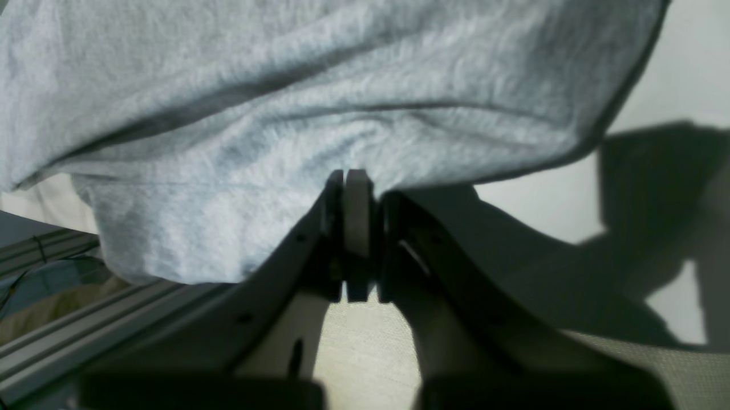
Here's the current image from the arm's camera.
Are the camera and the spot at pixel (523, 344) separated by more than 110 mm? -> No
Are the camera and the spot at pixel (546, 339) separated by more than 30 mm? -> Yes
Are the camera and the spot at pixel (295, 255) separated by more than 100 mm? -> No
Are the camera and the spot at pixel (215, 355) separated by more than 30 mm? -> Yes
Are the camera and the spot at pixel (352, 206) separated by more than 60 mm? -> Yes
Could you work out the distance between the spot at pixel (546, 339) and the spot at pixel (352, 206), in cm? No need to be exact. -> 6 cm
